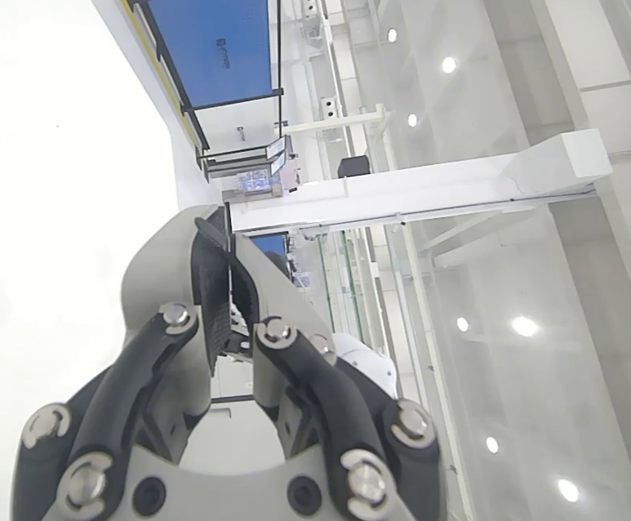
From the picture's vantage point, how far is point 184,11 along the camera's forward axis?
85.60 inches

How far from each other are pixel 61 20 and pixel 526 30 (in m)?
5.055

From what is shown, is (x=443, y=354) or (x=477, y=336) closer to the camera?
(x=477, y=336)

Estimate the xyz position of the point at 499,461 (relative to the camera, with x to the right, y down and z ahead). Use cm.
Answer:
(214.7, 241.8, 527.8)

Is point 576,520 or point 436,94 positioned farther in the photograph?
point 436,94

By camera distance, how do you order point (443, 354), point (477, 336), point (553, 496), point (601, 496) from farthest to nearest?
point (443, 354) → point (477, 336) → point (553, 496) → point (601, 496)

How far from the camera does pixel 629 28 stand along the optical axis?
364.3 cm

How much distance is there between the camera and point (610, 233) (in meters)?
4.002

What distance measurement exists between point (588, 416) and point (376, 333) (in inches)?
110.48

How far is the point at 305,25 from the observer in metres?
5.963

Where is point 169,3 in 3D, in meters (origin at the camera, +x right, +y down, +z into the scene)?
(-0.912, -1.642, 2.084)

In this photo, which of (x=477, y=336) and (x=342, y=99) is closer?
(x=477, y=336)

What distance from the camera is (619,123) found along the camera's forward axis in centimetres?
379.2

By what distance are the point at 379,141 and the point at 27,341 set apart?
6.494 metres

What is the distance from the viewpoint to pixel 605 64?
379.4cm

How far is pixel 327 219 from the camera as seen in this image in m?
4.797

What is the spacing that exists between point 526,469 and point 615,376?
64.13 inches

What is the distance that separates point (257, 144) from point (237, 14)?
1.922 meters

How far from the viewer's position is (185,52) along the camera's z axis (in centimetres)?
252.8

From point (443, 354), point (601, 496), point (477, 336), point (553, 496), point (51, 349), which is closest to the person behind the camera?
point (51, 349)

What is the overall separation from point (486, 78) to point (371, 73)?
2177 millimetres

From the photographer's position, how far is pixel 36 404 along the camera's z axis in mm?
238

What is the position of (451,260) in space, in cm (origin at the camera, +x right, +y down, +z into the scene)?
(182.6, -3.5, 574.5)
